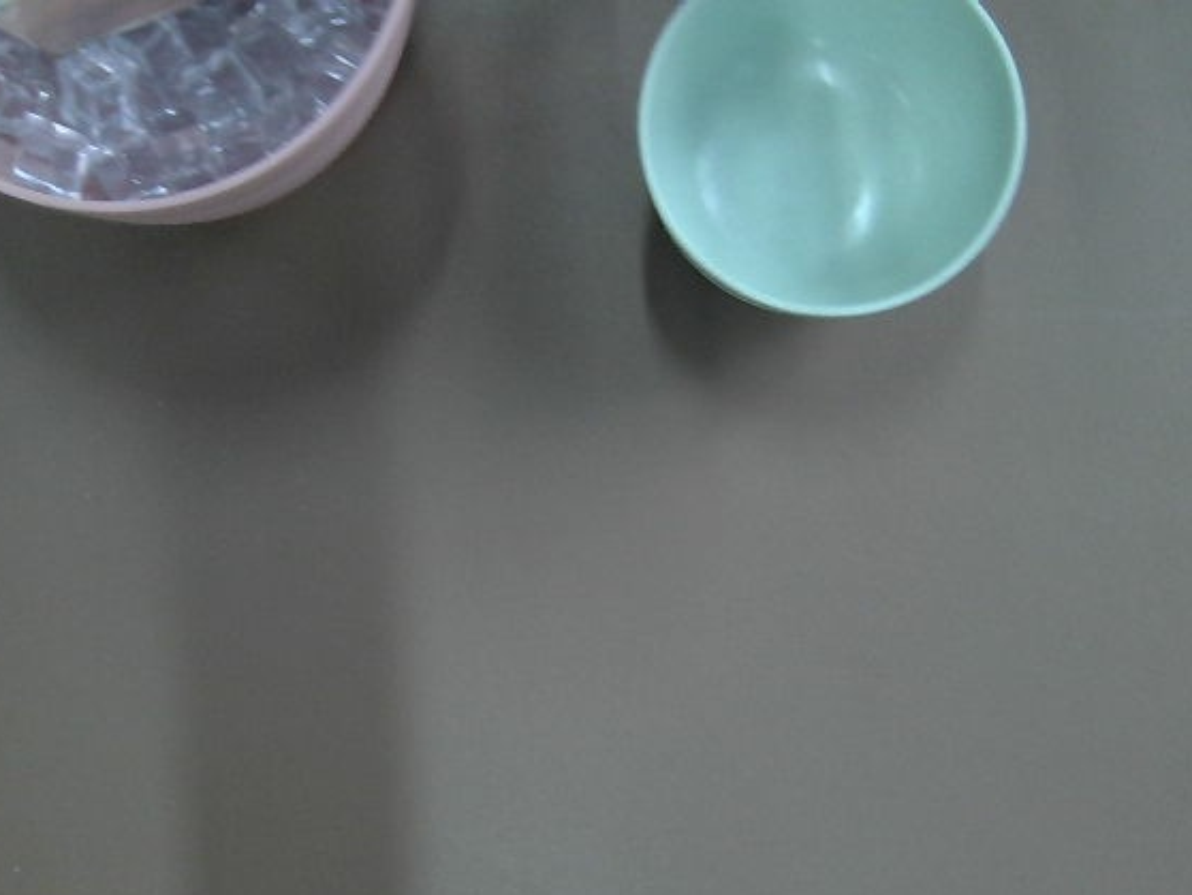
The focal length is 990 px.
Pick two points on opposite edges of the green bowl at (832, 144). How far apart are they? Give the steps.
Actual size ≈ 13.3 cm
Opposite edges: (641, 158), (1022, 158)
Size in pixels = 1022 − 641 = 381 px
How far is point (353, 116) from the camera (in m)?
0.34
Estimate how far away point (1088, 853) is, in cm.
39.6
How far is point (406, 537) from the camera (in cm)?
40.7
